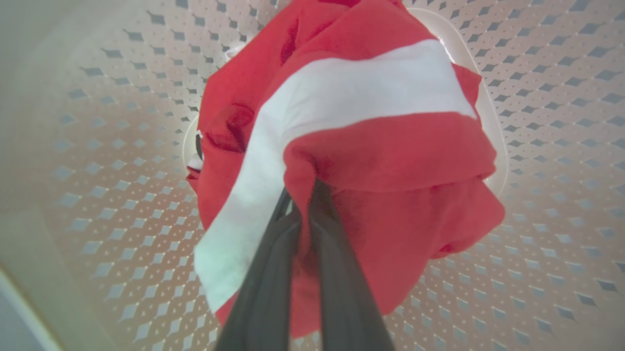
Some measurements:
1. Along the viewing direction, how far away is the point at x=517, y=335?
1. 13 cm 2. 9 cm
1
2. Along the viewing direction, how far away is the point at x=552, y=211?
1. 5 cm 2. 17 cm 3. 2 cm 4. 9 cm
2
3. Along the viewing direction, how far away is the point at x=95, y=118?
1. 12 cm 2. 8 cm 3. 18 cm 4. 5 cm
1
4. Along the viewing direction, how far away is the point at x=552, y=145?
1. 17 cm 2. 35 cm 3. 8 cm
1
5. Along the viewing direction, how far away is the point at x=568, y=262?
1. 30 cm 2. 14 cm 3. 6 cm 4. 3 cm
2
